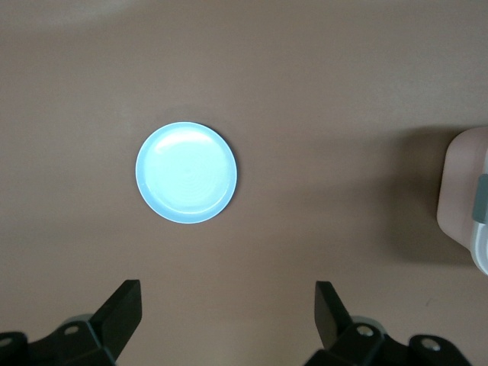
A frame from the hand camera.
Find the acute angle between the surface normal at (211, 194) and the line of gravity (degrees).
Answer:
4
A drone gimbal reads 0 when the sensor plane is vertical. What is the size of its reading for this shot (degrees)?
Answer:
80
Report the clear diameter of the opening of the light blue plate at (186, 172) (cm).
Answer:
17.2
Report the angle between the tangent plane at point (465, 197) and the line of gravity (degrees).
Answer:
9
